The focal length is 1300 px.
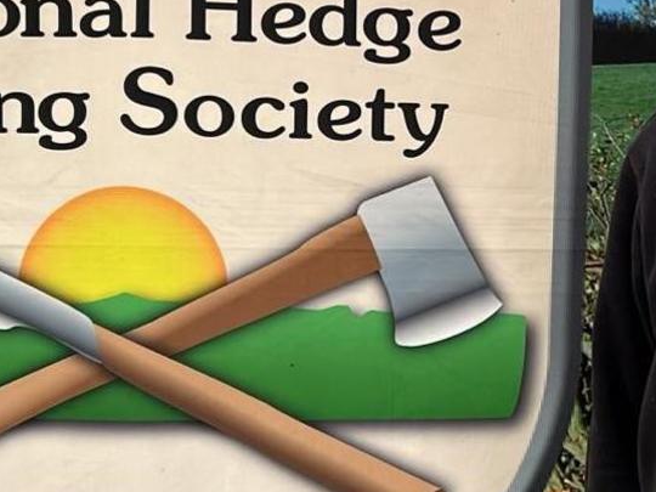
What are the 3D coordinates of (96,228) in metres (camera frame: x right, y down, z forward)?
(-0.30, -0.02, 1.80)

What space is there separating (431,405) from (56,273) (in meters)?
0.54

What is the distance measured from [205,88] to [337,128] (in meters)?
0.18

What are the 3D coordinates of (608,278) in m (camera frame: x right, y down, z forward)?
(0.36, 0.04, 1.67)

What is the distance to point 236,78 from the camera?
1.78 meters

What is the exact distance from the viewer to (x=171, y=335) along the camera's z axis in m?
1.81

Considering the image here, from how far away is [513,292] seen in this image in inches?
71.7

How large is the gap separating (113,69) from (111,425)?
476 mm

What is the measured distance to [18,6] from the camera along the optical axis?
177cm

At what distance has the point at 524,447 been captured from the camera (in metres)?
1.85

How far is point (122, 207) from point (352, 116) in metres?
0.33

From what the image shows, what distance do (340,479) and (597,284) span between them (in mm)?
448

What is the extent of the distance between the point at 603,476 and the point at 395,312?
0.37 m

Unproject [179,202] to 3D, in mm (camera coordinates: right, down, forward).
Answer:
(-197, -60, 1798)

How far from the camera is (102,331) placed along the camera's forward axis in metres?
1.81

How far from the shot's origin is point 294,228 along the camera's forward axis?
181 cm

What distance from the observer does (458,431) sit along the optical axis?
1845 mm

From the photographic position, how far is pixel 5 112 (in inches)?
70.3
